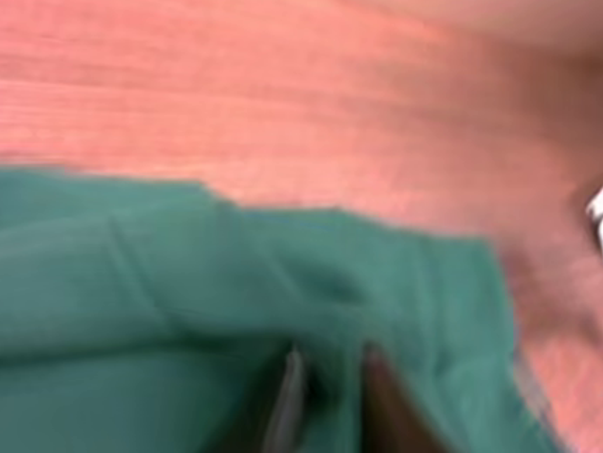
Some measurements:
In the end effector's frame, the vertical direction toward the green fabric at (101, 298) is down.
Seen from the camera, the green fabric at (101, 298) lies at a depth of 159 mm.
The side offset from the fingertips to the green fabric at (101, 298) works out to 81 mm to the left.
